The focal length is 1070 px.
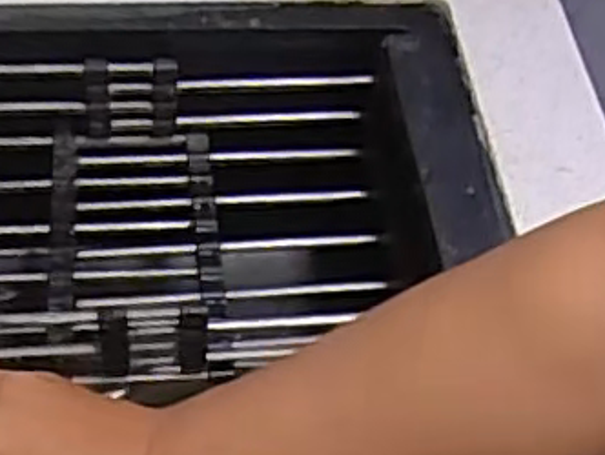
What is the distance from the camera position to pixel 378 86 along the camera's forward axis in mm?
697

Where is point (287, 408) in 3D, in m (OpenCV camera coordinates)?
(-0.006, 0.067, 0.391)

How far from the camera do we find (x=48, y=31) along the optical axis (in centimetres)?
65.1

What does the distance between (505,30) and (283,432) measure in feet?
1.27

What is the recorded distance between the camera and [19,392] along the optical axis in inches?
16.49

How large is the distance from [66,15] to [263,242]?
0.19 meters

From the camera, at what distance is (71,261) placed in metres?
0.64

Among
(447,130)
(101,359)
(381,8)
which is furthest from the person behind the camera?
(381,8)

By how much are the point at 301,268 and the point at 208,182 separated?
0.09 meters

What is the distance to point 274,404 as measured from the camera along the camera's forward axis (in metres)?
0.40

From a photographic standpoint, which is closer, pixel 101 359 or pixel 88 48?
pixel 101 359

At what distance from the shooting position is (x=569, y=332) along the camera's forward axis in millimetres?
346

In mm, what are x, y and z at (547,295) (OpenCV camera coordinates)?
(80, 22, 352)

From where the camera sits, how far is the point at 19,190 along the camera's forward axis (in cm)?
66.8

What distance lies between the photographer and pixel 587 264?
0.35 meters

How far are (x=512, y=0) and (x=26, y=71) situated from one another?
1.032 feet

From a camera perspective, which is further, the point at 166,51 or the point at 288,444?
the point at 166,51

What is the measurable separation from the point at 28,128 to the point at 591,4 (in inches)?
53.33

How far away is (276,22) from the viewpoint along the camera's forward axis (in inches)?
26.67

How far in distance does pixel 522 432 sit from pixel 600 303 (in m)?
0.05

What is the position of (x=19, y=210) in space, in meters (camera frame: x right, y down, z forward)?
(-0.176, -0.011, 0.656)

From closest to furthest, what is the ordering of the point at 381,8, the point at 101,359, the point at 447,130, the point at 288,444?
the point at 288,444 → the point at 101,359 → the point at 447,130 → the point at 381,8
